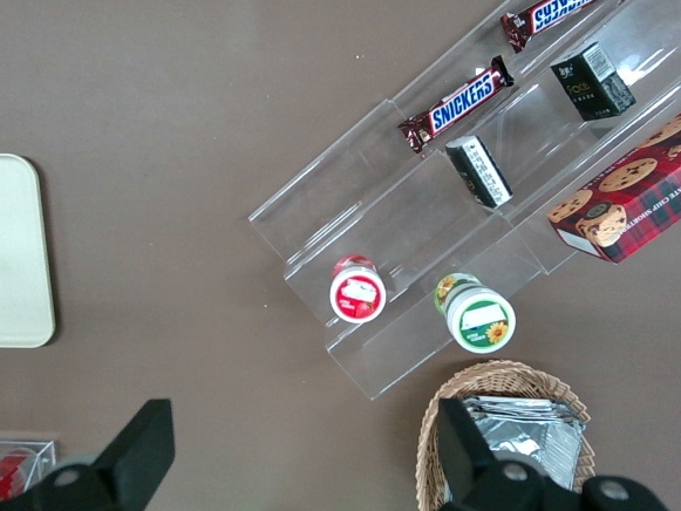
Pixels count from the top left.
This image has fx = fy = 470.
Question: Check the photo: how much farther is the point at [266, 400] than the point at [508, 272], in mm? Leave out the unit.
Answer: 107

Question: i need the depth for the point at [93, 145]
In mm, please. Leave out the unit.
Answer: 572

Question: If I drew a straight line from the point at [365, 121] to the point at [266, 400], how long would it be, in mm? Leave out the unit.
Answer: 399

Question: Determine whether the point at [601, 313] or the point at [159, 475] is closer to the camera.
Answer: point at [159, 475]

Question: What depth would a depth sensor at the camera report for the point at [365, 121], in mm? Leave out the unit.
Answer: 567

